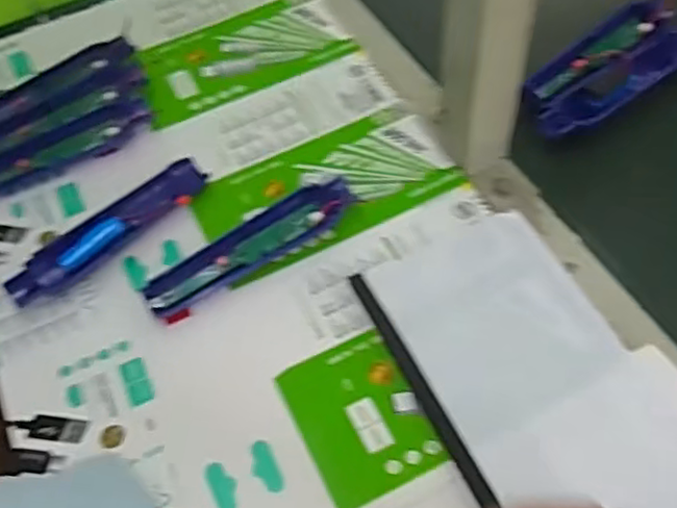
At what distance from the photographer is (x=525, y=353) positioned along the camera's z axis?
47.5 cm

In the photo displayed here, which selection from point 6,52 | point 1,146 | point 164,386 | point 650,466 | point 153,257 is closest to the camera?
point 650,466

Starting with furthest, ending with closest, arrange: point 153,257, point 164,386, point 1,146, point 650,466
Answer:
point 1,146 → point 153,257 → point 164,386 → point 650,466

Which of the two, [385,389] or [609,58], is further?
[609,58]

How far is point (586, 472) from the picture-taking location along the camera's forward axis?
0.432 metres

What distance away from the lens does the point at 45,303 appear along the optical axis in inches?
20.29

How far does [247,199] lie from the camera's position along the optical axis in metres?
0.560

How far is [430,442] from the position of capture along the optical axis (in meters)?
0.444

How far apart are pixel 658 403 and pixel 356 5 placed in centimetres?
44.4

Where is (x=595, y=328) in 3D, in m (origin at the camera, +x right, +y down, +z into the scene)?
(0.173, 0.050, 0.476)

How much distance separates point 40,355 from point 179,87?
268 millimetres

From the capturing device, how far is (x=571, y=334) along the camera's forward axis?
0.476m

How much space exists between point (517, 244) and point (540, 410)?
124mm

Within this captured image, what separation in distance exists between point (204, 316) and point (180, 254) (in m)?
0.058

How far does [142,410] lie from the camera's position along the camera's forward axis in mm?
465

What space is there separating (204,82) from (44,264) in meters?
0.224

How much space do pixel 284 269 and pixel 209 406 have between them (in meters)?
0.115

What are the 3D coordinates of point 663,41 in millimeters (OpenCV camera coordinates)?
(277, -182, 604)

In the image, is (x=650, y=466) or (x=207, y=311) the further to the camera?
(x=207, y=311)

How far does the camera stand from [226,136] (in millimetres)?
602

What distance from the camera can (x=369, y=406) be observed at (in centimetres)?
45.9

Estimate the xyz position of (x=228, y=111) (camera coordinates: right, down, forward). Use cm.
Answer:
(-9.5, -12.3, 61.5)

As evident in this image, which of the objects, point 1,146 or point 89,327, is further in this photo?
point 1,146
